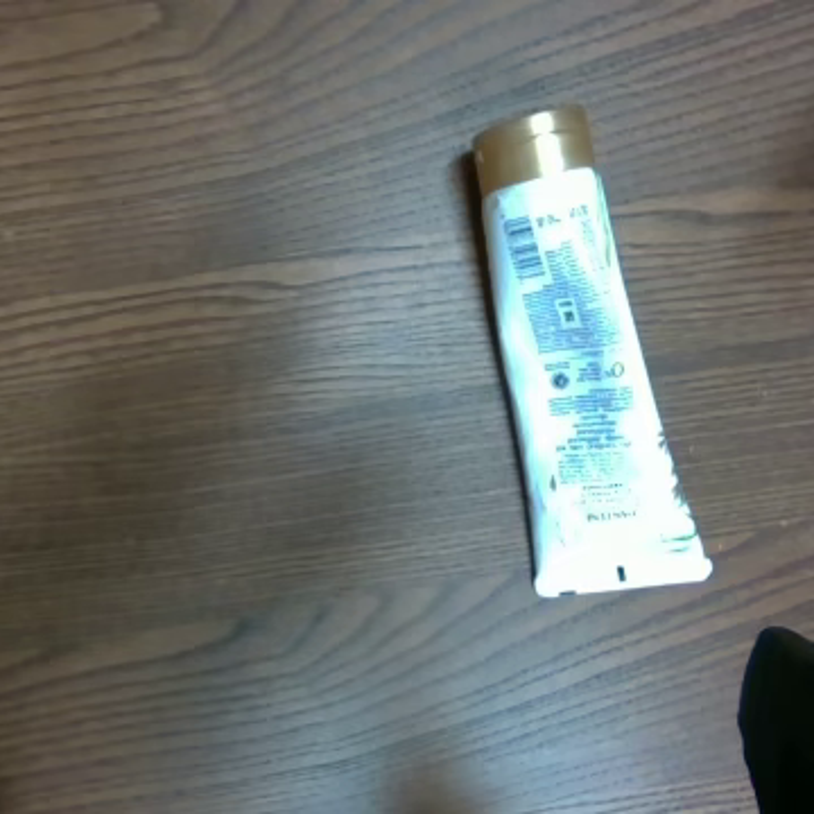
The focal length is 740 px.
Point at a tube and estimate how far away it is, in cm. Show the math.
Pixel: (613, 523)
Edges: (497, 126), (626, 586)
Size in the image = sqrt((626 - 497)**2 + (586 - 126)**2) = 478 px
Real size ~ 20.8 cm
Distance = focal length * real size / size in the image = 740 * 20.8 / 478 = 32.2 cm
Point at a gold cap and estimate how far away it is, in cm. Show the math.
Pixel: (532, 148)
Edges: (475, 164), (588, 131)
Size in the image = sqrt((588 - 475)**2 + (164 - 131)**2) = 118 px
Real size ~ 4.7 cm
Distance = focal length * real size / size in the image = 740 * 4.7 / 118 = 29.5 cm
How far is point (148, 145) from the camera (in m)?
0.331
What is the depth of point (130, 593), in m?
0.348
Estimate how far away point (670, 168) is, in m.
0.338
